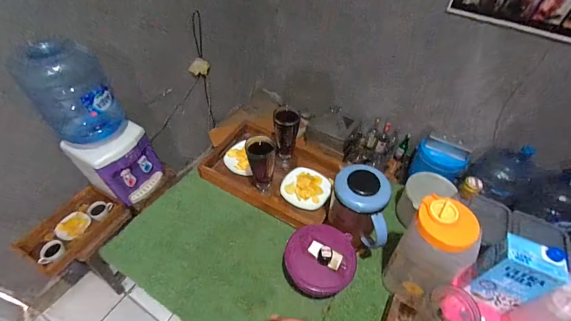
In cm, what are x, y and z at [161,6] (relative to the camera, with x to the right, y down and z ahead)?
(-71.4, -88.4, 161.8)

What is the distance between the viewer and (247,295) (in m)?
0.65

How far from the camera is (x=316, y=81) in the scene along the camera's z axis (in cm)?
221.3

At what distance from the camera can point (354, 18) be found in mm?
1846

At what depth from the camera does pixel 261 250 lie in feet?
2.38

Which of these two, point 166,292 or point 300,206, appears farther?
point 300,206

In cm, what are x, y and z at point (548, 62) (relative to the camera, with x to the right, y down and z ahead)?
(125.5, -47.0, 134.2)

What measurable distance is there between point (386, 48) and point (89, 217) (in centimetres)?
190.8

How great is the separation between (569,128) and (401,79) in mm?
885

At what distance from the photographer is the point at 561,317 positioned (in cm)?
50.0

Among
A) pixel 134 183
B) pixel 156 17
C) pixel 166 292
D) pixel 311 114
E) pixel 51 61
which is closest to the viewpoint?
pixel 166 292

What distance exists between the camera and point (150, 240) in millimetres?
731

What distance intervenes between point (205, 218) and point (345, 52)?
1.65 metres

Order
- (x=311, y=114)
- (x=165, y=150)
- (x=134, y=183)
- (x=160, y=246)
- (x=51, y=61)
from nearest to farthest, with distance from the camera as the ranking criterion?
(x=160, y=246), (x=51, y=61), (x=134, y=183), (x=165, y=150), (x=311, y=114)

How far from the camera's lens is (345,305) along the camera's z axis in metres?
0.64

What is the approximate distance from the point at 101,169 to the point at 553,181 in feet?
7.45

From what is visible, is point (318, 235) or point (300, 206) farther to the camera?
point (300, 206)

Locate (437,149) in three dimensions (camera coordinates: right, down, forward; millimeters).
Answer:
(846, -59, 1563)

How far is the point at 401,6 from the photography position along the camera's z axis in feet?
5.26

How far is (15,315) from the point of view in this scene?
56.55 inches

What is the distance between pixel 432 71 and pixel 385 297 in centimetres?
147.5

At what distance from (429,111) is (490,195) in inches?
23.63

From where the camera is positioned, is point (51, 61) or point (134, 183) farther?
point (134, 183)
